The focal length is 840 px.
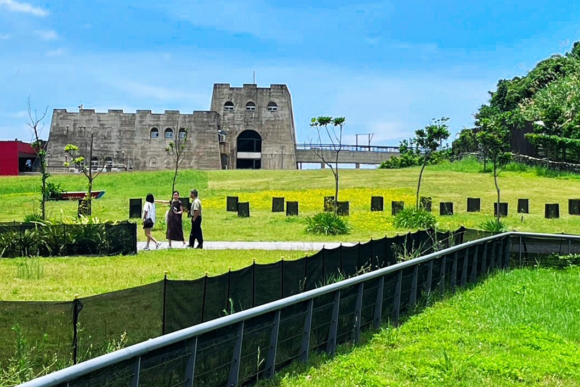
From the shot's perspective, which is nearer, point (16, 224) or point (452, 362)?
point (452, 362)

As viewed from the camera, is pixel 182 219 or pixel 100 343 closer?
pixel 100 343

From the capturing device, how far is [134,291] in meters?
8.74

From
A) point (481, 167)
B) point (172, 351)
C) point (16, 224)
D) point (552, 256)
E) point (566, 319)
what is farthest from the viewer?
point (481, 167)

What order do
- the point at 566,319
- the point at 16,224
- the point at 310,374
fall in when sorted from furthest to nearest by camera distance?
the point at 16,224
the point at 566,319
the point at 310,374

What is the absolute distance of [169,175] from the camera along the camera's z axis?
6290 cm

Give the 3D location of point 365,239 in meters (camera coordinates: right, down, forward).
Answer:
(2.56, 1.55, 28.78)

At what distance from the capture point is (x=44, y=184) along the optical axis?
90.8ft

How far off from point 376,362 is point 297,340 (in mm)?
1024

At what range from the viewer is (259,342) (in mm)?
8693

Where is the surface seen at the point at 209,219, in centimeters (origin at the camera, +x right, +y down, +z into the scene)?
(-356, 113, 3690)

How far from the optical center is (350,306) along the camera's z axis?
11.3 meters

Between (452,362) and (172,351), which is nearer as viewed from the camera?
(172,351)

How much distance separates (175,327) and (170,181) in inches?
1974

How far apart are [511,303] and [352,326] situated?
4962 mm

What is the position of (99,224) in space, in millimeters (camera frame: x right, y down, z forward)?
(-5667, 899, 24913)

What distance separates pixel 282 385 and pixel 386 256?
6749 mm

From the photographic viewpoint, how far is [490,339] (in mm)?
11722

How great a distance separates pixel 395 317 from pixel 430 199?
30.7 metres

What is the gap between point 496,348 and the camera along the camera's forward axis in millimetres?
11159

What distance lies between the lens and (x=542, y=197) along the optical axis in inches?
1806

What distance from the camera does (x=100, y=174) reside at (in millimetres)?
64582

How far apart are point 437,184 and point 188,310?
148 ft
